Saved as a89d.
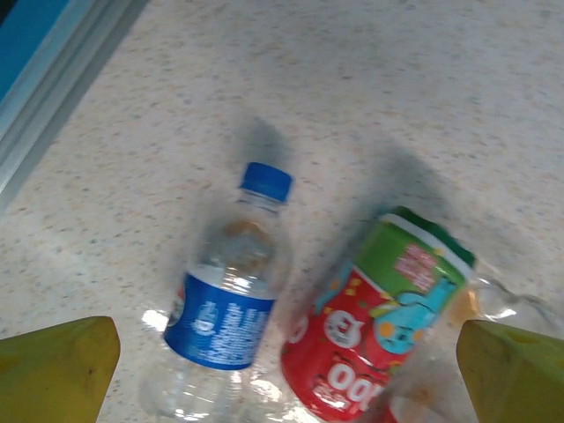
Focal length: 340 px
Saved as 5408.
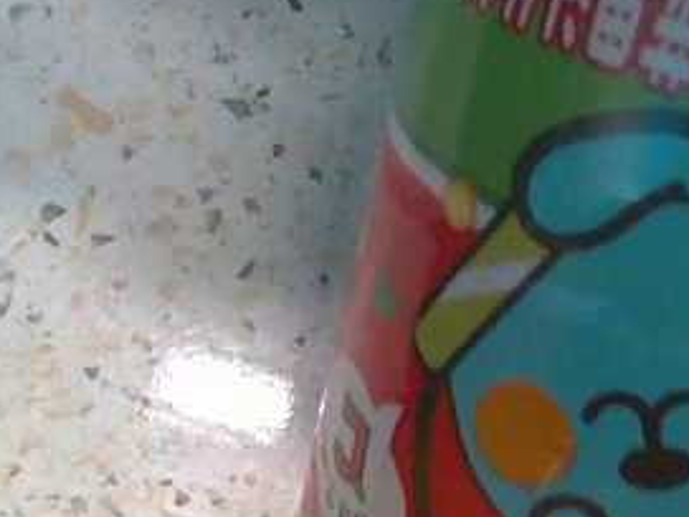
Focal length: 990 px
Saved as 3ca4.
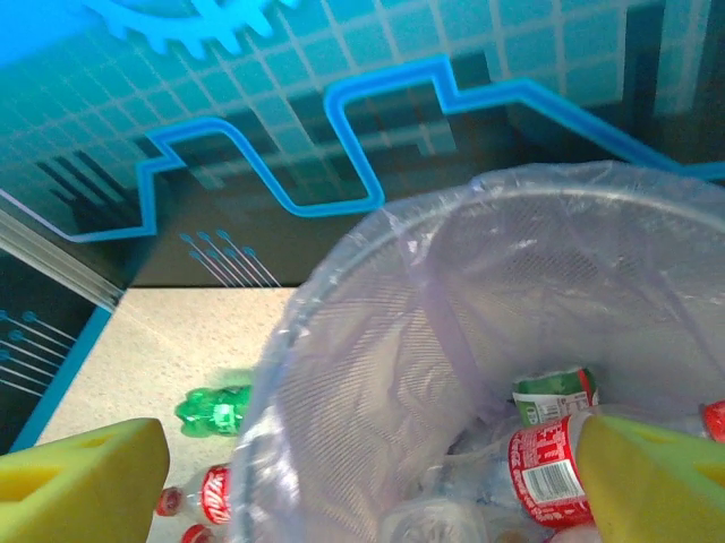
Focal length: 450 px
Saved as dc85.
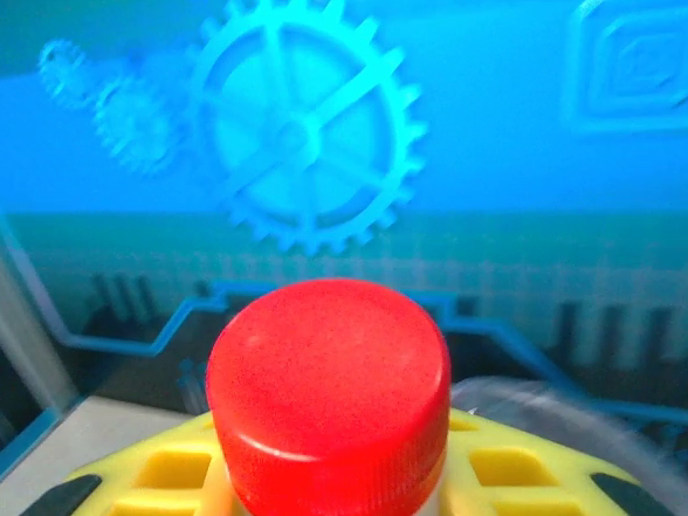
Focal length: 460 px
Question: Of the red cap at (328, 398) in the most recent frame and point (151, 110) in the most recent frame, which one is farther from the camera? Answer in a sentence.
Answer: For point (151, 110) in the most recent frame versus the red cap at (328, 398) in the most recent frame, the deeper object is point (151, 110) in the most recent frame.

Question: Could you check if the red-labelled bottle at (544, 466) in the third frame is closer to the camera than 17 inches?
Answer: Yes

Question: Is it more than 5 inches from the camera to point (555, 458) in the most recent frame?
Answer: No

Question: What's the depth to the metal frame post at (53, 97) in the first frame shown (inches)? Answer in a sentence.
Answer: The metal frame post at (53, 97) in the first frame shown has a depth from the camera of 8.7 inches.

